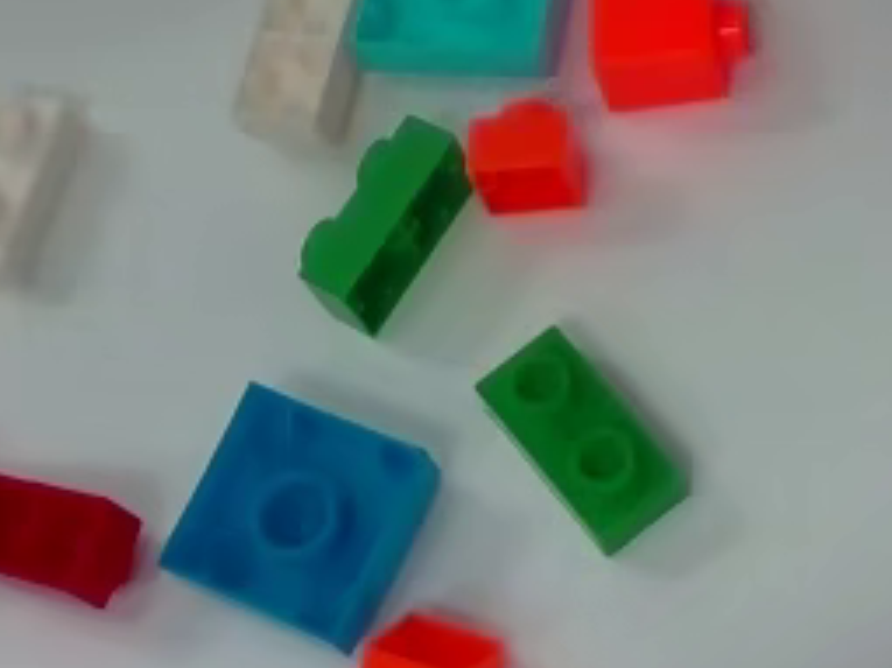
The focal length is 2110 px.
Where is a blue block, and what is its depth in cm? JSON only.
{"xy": [309, 508], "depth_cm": 31.2}
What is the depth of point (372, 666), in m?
0.294
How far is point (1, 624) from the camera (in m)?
0.330
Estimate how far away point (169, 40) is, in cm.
36.6
